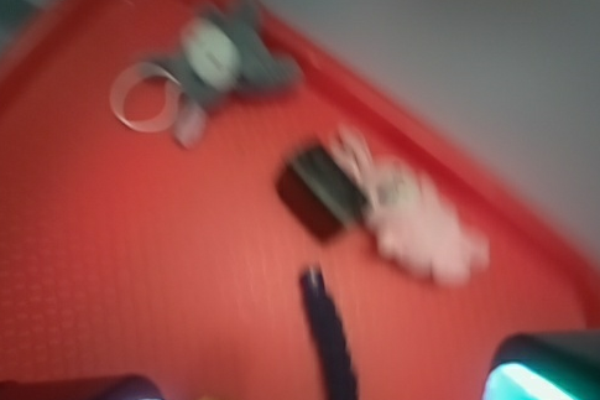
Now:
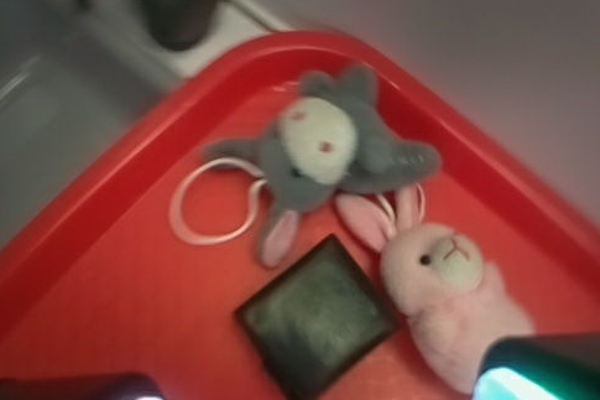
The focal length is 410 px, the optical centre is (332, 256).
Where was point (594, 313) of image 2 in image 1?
[315, 119]
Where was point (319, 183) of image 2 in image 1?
moved
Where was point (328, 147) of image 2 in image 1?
moved
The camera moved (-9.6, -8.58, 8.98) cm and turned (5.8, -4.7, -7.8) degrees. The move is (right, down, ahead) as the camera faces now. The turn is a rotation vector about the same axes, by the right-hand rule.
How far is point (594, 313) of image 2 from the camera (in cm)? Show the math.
Same point in image 1: (315, 119)
Lens distortion: too large to triangulate
Estimated depth ~ 17.7 cm
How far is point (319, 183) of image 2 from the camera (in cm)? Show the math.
Same point in image 1: it moved, so can't triangulate
Estimated depth ~ 14.9 cm
